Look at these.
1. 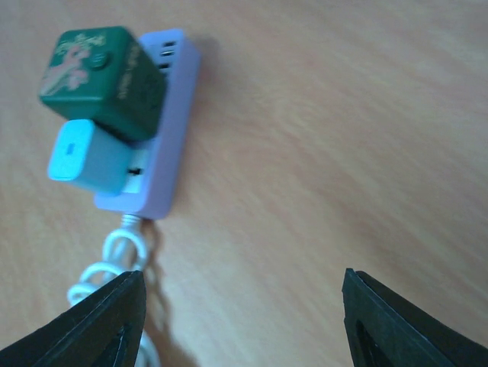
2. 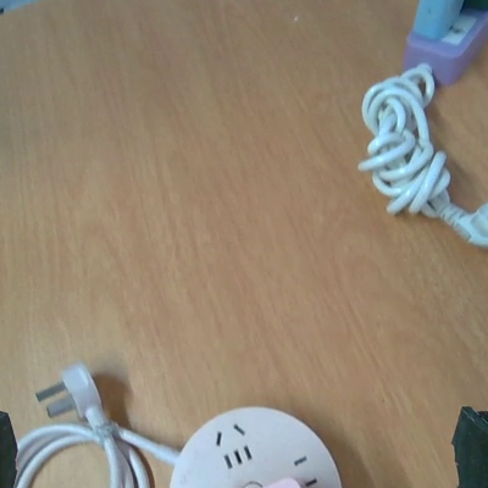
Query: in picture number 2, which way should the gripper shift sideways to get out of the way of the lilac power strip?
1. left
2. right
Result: 1
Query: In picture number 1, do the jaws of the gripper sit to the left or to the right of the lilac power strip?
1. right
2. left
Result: 1
